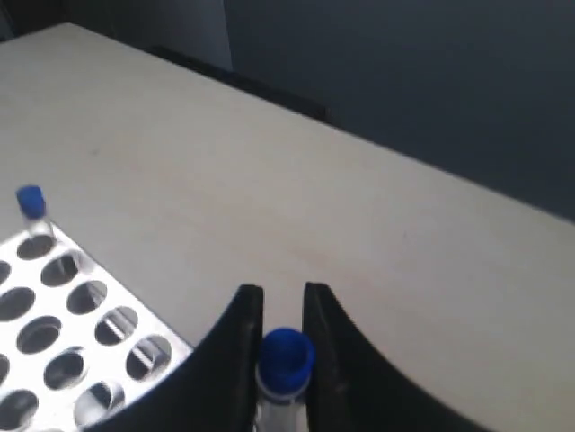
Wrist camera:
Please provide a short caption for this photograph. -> Robotic gripper handling a capped tube near a rack
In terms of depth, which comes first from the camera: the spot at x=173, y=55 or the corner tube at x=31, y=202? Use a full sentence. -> Between the spot at x=173, y=55 and the corner tube at x=31, y=202, the one more in the foreground is the corner tube at x=31, y=202.
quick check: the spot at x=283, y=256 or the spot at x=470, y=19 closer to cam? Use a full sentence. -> In the depth comparison of the spot at x=283, y=256 and the spot at x=470, y=19, the closer one is the spot at x=283, y=256.
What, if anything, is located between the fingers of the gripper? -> A blue-capped tube
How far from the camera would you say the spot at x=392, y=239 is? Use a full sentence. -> In camera coordinates, the spot at x=392, y=239 has a depth of 0.370 m.
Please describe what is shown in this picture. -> A dark gripper is positioned around a clear tube with a blue cap, beside a white rack with round holes that stands on a pale surface and has another blue-capped tube at its corner.
